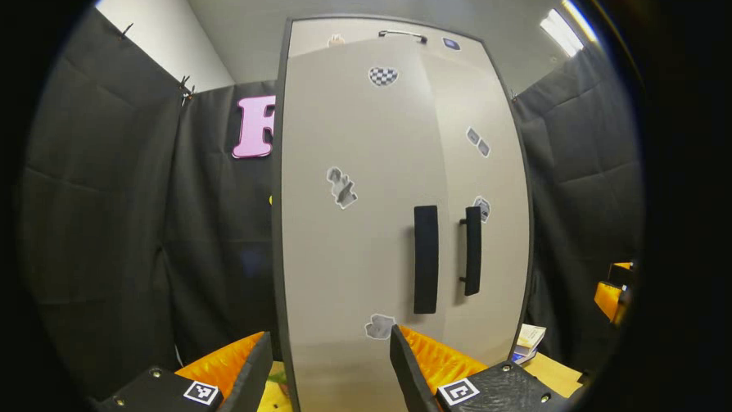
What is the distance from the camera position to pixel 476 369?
8.5cm

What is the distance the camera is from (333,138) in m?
0.225

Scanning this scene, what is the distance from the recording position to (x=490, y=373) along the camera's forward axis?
7.2 centimetres

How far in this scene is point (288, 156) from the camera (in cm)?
22.3

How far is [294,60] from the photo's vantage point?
237 millimetres

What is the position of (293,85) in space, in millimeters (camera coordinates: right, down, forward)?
(-69, -140, 232)

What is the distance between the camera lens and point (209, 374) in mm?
72

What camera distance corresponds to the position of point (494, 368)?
74 millimetres

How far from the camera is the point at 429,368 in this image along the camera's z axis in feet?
0.300

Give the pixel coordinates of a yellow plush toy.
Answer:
(274, 409)

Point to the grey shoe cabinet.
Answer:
(397,237)
